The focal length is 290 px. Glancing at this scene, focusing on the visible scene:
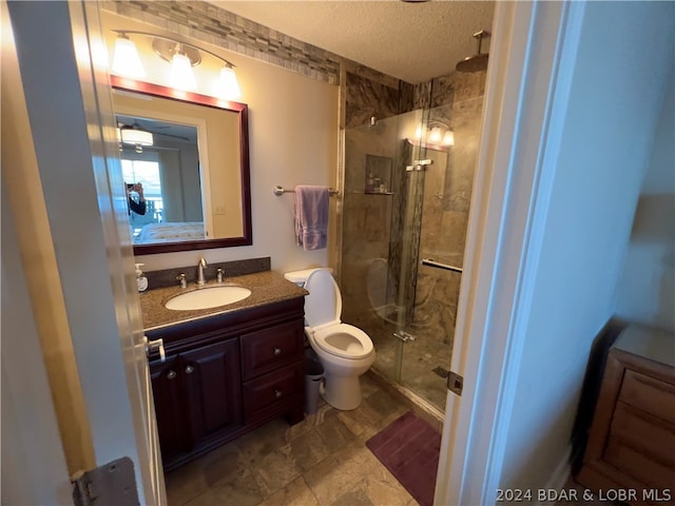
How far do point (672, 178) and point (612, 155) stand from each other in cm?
88

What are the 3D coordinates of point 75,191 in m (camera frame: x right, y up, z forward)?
(-0.26, 0.06, 0.29)

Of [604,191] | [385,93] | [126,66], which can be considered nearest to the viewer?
[604,191]

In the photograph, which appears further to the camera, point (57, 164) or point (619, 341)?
point (619, 341)

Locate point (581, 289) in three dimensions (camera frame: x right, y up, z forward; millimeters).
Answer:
(847, -126, 996)

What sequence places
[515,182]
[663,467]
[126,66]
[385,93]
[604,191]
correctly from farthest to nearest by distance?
[385,93] → [126,66] → [663,467] → [604,191] → [515,182]

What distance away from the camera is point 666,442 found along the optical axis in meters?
1.10

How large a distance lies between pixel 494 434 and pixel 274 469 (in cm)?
124

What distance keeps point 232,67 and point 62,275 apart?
5.73 feet

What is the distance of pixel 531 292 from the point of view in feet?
2.15

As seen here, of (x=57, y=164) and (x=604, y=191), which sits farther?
(x=604, y=191)

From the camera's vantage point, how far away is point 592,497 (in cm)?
134

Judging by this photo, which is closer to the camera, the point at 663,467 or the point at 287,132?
the point at 663,467

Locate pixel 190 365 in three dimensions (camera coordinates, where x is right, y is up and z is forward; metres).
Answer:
(-0.67, -0.51, 1.30)

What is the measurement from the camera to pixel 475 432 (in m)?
0.74

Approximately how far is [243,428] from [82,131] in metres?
1.65

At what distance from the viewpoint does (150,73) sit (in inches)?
57.4

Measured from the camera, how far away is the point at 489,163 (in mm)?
614

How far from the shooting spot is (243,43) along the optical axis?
1.66 meters

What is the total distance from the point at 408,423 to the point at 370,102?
231 centimetres

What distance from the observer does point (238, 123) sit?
5.67 feet

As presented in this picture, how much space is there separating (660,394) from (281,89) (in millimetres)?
2378

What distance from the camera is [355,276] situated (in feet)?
8.23
